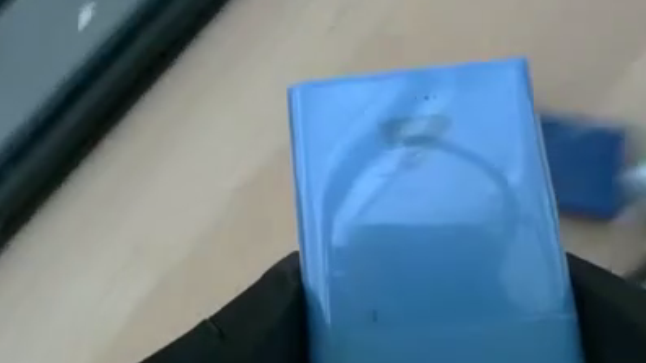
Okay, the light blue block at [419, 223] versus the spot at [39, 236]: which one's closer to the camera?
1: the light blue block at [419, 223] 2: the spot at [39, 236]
1
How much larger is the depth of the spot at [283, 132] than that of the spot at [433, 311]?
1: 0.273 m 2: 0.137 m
2
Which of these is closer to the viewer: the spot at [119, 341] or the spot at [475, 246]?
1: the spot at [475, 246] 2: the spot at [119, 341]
1
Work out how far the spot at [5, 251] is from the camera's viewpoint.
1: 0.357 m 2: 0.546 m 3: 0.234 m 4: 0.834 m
3
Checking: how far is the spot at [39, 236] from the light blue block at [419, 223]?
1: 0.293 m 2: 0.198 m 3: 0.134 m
2
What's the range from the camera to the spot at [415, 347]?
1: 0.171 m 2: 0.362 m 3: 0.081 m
3
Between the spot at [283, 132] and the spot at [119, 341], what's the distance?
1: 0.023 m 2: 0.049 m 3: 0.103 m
3
